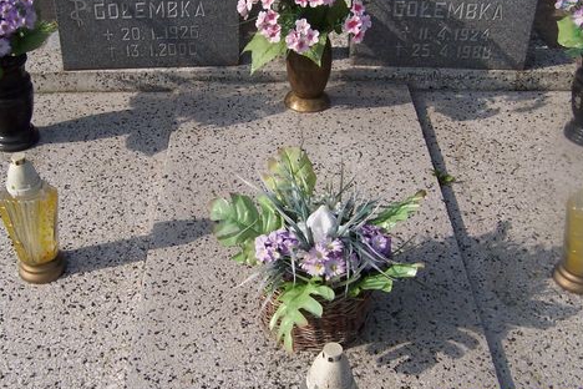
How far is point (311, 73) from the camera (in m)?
1.926
